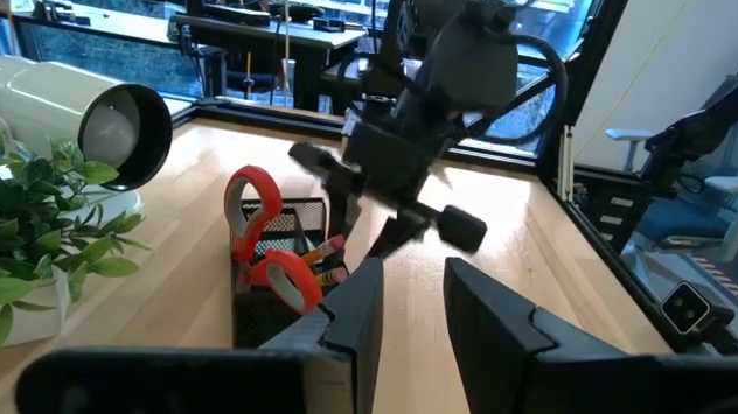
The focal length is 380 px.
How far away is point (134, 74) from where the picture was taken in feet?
10.02

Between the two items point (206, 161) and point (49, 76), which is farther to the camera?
point (206, 161)

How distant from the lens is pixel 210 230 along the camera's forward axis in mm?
450

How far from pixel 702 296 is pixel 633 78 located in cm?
268.2

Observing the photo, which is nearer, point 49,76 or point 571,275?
point 49,76

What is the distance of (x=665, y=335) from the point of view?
0.40 meters

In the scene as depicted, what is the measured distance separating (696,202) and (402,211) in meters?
2.21

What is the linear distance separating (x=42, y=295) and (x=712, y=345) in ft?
1.92

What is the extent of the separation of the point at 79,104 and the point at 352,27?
1.28 meters

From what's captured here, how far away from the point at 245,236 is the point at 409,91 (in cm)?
17.2

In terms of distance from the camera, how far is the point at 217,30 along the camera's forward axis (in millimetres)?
1054

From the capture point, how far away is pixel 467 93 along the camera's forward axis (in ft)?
0.88

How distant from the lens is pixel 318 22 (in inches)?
50.03

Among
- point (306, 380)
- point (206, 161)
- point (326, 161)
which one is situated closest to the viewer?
point (306, 380)

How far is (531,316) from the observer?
0.07 metres

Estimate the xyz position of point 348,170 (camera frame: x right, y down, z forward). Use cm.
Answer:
(-1.8, -3.1, 33.1)

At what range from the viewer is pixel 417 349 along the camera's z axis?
0.34m

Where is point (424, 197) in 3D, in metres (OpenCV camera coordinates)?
(0.091, -0.015, 0.619)

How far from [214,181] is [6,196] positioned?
309 mm

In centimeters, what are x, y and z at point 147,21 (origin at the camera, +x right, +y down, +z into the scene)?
(-124.5, -104.5, 212.9)

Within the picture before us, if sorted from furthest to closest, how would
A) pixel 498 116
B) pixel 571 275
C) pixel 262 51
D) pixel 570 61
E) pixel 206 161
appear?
pixel 262 51
pixel 570 61
pixel 206 161
pixel 571 275
pixel 498 116

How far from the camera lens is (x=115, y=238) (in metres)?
0.29

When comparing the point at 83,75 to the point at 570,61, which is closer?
the point at 83,75
